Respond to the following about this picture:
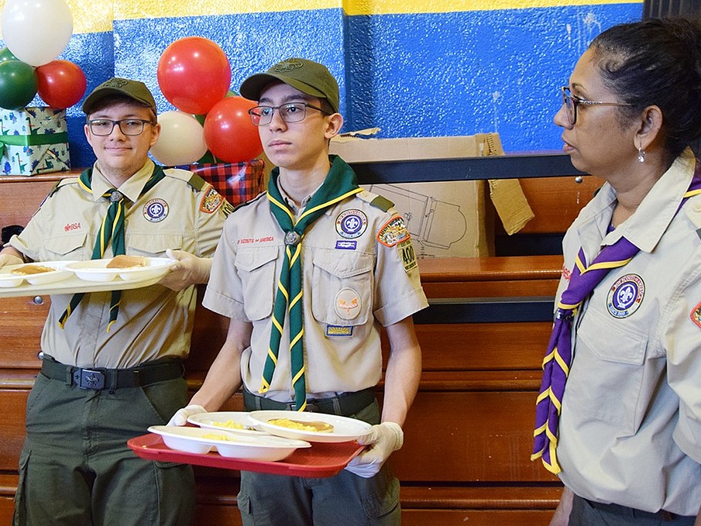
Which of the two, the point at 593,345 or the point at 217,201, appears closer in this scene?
the point at 593,345

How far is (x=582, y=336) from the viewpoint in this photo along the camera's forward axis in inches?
56.1

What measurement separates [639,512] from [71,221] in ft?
6.20

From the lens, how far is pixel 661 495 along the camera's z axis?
4.21 feet

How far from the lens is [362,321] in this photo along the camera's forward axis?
73.2 inches

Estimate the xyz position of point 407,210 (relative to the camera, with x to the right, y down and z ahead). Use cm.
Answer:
(23, -21, 296)

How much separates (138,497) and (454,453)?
100cm

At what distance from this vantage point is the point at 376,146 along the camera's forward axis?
307 cm

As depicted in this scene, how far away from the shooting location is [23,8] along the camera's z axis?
327 centimetres

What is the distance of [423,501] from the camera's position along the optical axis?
93.3 inches

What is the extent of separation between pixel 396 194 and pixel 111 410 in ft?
4.46

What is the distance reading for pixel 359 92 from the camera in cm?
406

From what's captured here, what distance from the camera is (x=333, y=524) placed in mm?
1844

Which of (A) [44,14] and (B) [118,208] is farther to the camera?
(A) [44,14]

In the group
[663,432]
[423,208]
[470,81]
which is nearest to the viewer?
[663,432]

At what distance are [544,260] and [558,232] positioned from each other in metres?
0.71

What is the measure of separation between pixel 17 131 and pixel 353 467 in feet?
8.37

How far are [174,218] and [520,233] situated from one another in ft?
5.24

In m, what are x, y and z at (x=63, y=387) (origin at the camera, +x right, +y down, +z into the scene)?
(-0.88, 0.38, 2.27)

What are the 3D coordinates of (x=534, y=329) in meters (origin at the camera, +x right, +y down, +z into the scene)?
(0.60, 0.22, 2.36)

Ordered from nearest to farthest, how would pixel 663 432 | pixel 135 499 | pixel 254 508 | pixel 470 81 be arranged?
pixel 663 432 < pixel 254 508 < pixel 135 499 < pixel 470 81

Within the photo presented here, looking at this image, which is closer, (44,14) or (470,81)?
(44,14)

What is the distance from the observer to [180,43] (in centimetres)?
303
